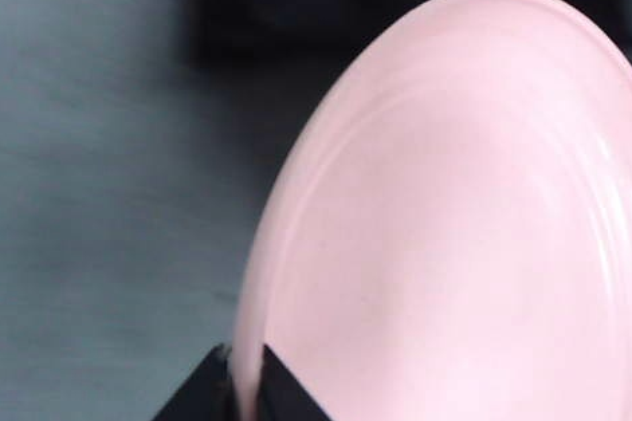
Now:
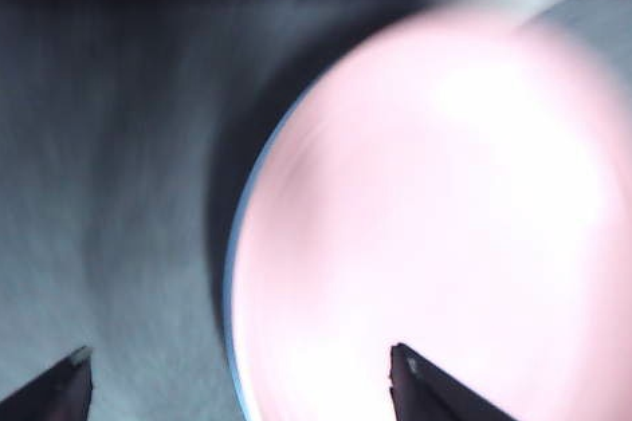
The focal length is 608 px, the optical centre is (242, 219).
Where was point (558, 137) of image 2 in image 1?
out of view
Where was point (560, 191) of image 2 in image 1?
out of view
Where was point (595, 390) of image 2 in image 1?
out of view
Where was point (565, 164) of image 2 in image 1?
out of view
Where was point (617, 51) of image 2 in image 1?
out of view
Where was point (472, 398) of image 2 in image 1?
on the gripper
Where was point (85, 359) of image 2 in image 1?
on the gripper
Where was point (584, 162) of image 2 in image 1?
out of view
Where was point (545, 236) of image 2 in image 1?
out of view
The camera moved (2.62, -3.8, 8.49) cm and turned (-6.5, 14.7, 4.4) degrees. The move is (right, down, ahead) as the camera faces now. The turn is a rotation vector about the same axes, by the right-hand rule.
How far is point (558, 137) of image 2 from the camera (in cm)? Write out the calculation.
In image 1: out of view, so can't triangulate
Depth ~ 26.6 cm
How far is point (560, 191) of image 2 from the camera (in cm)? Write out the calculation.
In image 1: out of view, so can't triangulate
Depth ~ 26.7 cm
